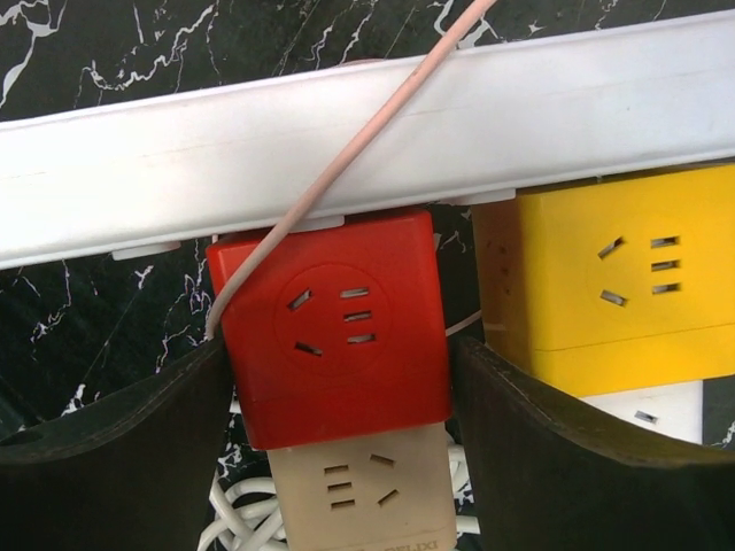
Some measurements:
In pixel coordinates where y counts downward from the top row, which of the long white bar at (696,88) or the yellow socket cube at (609,257) has the smaller y value?
=> the long white bar
Turning the picture 90 degrees clockwise into portrait, which half would hold the long white bar, the bottom or top?
=> bottom
If a plan requires the yellow socket cube at (609,257) to be left of the gripper in the camera view, is that requirement met?
=> no
